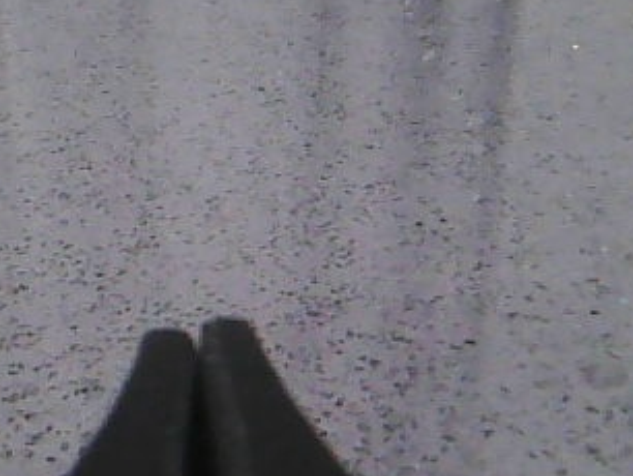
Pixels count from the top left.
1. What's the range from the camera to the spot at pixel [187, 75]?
about 15.3 inches
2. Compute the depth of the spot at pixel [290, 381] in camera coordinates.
about 9.4 inches
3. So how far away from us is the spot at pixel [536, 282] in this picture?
about 10.9 inches
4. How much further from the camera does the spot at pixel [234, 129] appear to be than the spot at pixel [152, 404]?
about 10.0 inches
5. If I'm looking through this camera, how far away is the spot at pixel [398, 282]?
about 10.8 inches
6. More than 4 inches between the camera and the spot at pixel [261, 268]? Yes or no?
yes
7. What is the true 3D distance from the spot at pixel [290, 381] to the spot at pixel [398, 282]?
about 1.9 inches
